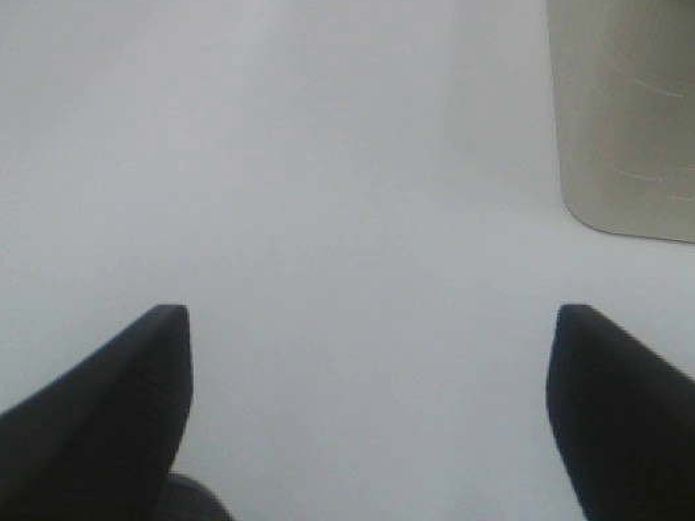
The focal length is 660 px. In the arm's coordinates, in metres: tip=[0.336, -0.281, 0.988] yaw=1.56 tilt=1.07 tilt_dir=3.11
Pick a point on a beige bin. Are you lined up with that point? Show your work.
Beige bin: at (674, 125)
Going straight down, the gripper lands: below the picture
Gap right in the picture: about 0.170 m
Gap up in the picture: about 0.194 m
Picture right, in the arm's axes = (cos(yaw), sin(yaw)) = (cos(1.56), sin(1.56)) = (0.011, 1.000)
Picture up, in the arm's axes = (-sin(yaw), cos(yaw)) = (-1.000, 0.011)
Move = gap right * picture right + gap up * picture up = 0.170 * (0.011, 1.000) + 0.194 * (-1.000, 0.011) = (-0.192, 0.172) m
Goal = tip + move = (0.336, -0.281) + (-0.192, 0.172) = (0.144, -0.109) m
Distance to move = sqrt((-0.192)^2 + 0.172^2) = 0.258 m
Lined up (within 0.02 m)? 0.258 >= 0.02, so no
